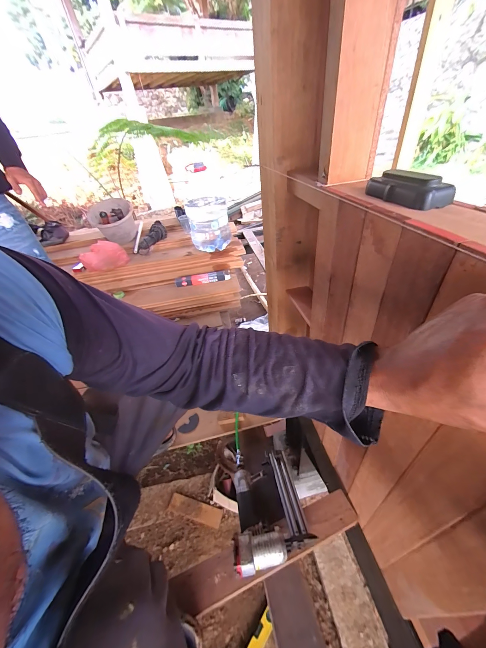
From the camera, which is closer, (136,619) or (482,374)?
(482,374)

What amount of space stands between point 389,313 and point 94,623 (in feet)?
1.327

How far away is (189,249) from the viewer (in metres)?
1.564

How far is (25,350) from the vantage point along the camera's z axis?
0.183 meters

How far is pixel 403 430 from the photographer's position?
0.338 meters

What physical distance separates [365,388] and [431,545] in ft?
1.073

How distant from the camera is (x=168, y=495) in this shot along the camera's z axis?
140.8 cm

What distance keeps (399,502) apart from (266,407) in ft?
1.007

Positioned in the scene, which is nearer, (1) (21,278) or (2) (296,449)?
(1) (21,278)

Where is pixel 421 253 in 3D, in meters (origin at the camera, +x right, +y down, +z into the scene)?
(0.180, -0.071, 0.253)

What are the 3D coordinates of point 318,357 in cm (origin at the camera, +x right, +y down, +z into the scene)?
(6.8, 3.0, 22.4)

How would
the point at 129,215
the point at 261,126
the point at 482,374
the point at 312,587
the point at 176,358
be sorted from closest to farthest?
the point at 482,374
the point at 176,358
the point at 261,126
the point at 312,587
the point at 129,215

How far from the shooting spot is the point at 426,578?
1.167 feet

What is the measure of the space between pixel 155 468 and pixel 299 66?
6.074 ft

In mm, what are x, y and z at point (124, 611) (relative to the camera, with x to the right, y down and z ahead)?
(-93, 225, 196)

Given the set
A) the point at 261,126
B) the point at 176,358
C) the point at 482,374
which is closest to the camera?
the point at 482,374

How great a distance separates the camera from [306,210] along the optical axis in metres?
0.607

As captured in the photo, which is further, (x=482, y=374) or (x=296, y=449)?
(x=296, y=449)

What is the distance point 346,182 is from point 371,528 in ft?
2.167

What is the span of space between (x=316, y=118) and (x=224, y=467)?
4.780ft

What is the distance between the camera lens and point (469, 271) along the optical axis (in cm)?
20.9

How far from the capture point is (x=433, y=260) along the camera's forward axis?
241 millimetres

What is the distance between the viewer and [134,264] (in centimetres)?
150.0
